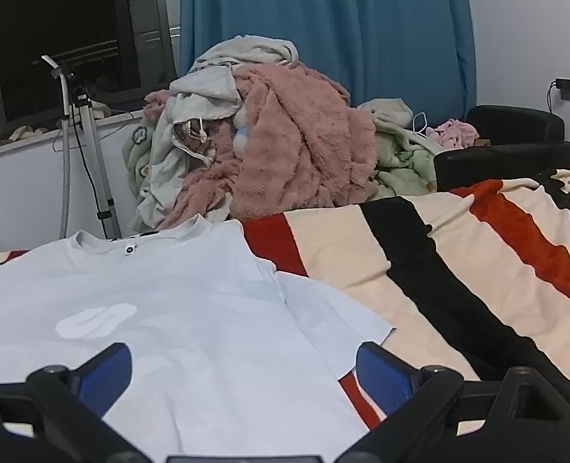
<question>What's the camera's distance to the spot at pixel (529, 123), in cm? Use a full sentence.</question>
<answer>In this image, the depth of the spot at pixel (529, 123) is roughly 141.0 centimeters.</answer>
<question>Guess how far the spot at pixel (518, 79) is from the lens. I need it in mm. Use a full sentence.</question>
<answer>Relative to the camera, the spot at pixel (518, 79) sits at a depth of 1527 millimeters.</answer>
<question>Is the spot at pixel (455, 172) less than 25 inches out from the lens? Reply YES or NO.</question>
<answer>NO</answer>
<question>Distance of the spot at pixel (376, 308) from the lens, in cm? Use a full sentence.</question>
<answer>The spot at pixel (376, 308) has a depth from the camera of 43.6 centimeters.</answer>
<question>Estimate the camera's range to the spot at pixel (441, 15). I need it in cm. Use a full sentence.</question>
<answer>The spot at pixel (441, 15) appears at a camera distance of 167.8 centimeters.</answer>
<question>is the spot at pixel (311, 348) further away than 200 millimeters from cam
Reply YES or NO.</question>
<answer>YES</answer>
